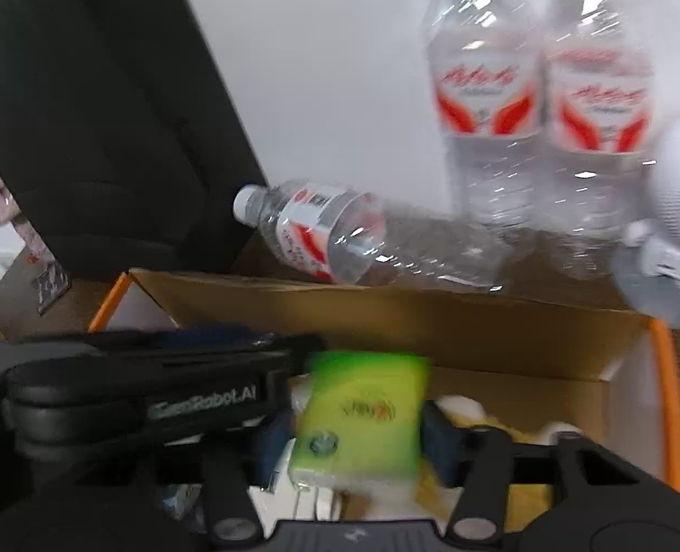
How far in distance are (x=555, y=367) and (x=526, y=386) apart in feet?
0.071

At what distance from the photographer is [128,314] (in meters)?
0.260

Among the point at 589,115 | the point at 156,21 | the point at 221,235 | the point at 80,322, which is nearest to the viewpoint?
the point at 589,115

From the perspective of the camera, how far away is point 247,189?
1.095 ft

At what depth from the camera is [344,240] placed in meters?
0.256

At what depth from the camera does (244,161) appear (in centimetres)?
34.3

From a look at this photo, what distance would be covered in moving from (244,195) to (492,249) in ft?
0.661

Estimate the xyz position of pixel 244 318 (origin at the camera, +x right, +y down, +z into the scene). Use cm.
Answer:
(-6.3, 2.7, 26.2)

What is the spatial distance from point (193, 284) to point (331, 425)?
15.9 centimetres

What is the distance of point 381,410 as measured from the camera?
131 mm

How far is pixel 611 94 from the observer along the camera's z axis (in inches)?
6.03

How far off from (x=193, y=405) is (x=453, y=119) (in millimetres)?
190

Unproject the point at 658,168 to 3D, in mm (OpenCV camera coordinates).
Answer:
(177, -66, 172)

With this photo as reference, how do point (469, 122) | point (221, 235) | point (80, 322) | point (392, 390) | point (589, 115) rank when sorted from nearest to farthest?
point (392, 390) < point (589, 115) < point (469, 122) < point (221, 235) < point (80, 322)

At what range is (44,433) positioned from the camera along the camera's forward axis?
0.063 m

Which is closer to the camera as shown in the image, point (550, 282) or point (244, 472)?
point (244, 472)

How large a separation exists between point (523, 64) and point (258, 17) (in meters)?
0.183

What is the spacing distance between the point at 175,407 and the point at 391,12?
0.244m

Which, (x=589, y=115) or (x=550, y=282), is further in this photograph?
(x=550, y=282)

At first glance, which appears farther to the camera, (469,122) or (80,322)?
(80,322)

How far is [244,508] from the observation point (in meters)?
0.059

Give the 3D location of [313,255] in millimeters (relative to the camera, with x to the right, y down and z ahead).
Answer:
(-17, -14, 268)

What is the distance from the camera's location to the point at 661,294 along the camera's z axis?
219 mm
